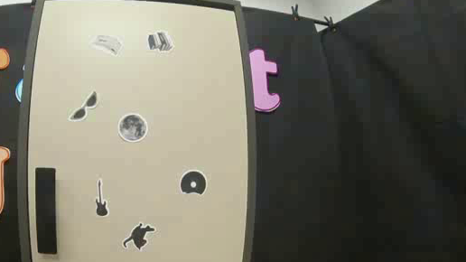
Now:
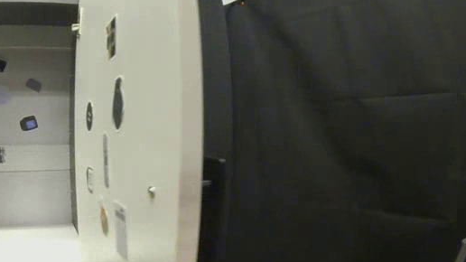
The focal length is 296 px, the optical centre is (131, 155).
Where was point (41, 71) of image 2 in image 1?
hidden
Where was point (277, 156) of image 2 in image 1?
[382, 183]
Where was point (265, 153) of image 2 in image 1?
[371, 180]
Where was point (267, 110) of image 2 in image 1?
[371, 138]
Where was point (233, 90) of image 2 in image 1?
[338, 119]
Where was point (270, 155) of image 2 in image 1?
[375, 183]
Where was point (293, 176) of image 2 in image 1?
[396, 202]
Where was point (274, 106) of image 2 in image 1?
[377, 133]
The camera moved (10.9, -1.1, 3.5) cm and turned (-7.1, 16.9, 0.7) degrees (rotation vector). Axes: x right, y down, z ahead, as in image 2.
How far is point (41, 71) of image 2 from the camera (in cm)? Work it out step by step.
In image 1: hidden, so can't triangulate
Depth ≈ 74.5 cm
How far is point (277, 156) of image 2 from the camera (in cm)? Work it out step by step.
In image 1: (382, 183)
Lens distortion: too large to triangulate
Depth ≈ 97.5 cm
